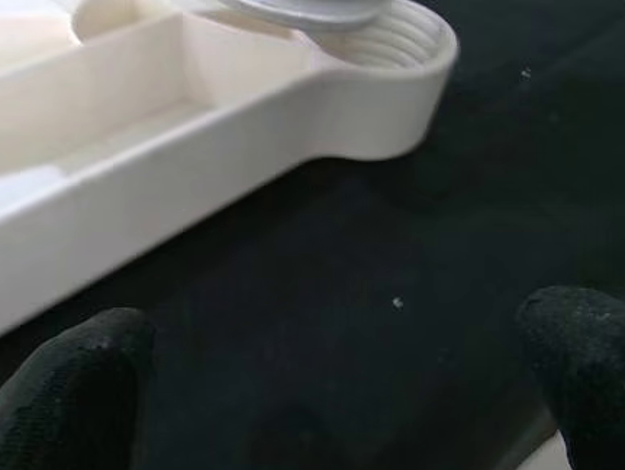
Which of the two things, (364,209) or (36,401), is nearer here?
(36,401)

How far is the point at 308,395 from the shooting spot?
15.8cm

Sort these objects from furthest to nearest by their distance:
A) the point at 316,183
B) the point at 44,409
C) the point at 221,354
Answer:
the point at 316,183 → the point at 221,354 → the point at 44,409

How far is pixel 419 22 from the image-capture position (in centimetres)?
23.1

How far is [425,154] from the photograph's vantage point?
234 millimetres

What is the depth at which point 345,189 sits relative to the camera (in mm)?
214

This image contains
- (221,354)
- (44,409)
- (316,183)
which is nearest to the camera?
(44,409)

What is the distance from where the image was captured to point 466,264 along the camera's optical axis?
0.198 m

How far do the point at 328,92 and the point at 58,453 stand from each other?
14.6 centimetres

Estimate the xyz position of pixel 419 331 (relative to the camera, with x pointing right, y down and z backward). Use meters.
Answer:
(0.032, 0.029, -0.177)

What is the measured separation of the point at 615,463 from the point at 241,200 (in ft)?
0.486

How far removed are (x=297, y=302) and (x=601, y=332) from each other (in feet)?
0.355

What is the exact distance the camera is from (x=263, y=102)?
0.168m

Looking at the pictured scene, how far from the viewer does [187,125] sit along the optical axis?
155 millimetres

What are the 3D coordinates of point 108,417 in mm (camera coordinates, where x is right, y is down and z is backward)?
(-27, 24, -76)

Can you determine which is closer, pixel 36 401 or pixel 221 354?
pixel 36 401

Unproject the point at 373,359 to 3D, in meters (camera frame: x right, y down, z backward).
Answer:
(0.017, 0.036, -0.169)

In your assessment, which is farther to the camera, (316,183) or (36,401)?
(316,183)

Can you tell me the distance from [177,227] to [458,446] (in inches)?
3.95

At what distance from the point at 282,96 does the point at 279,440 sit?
95mm

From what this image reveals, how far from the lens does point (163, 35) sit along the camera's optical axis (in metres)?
0.205

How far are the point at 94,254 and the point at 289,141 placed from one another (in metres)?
0.071

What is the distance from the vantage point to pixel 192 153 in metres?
0.160
